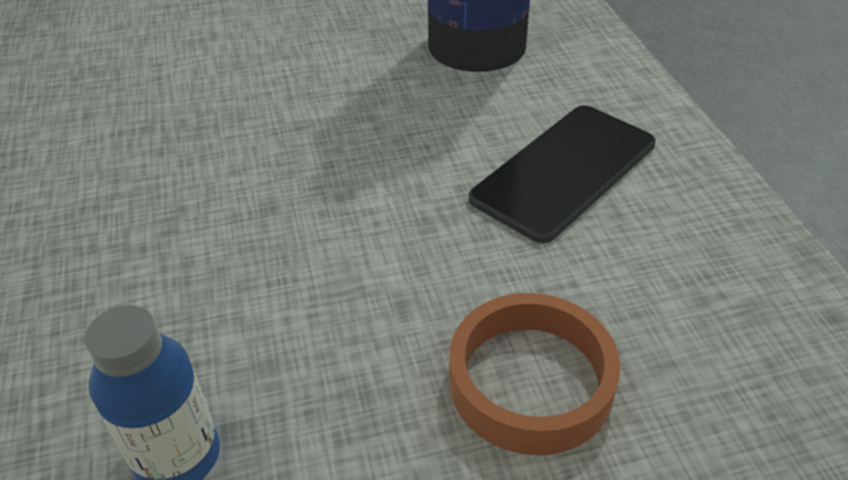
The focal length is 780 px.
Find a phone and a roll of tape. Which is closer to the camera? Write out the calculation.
Phone: at (561, 173), depth ~ 56.3 cm
Roll of tape: at (544, 320), depth ~ 46.4 cm
Comparison: 46.4 < 56.3
Answer: roll of tape
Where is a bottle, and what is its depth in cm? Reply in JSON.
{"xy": [150, 397], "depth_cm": 35.2}
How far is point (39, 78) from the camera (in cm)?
67.9
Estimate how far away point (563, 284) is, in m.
0.498
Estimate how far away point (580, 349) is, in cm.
46.0
